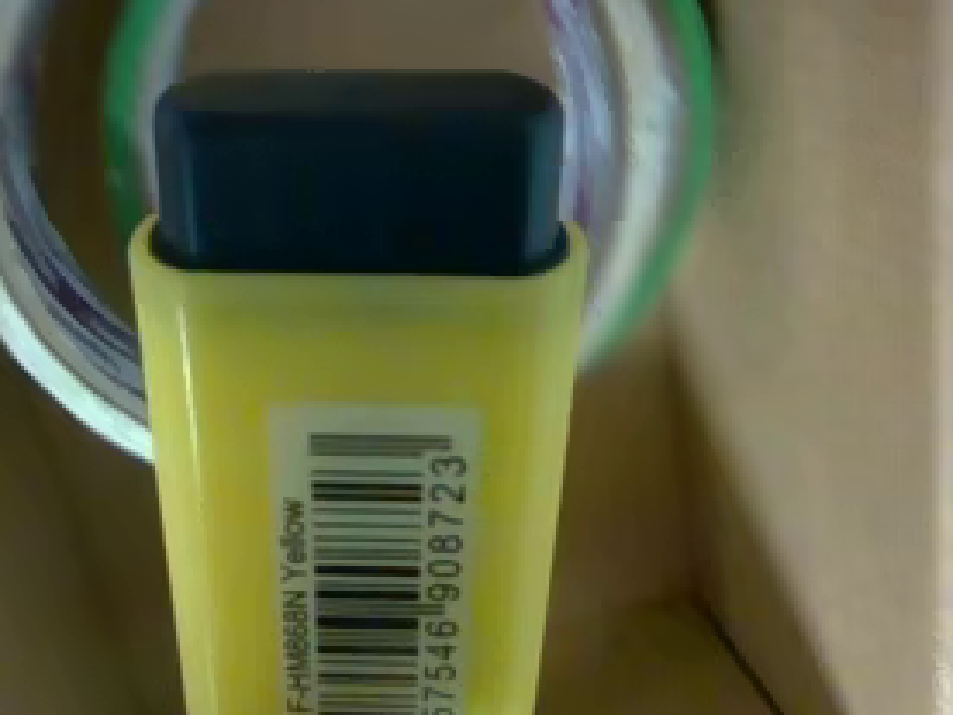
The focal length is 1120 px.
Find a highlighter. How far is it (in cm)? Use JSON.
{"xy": [360, 264], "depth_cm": 6.2}
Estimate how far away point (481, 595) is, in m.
0.071
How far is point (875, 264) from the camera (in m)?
0.152
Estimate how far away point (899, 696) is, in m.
0.171
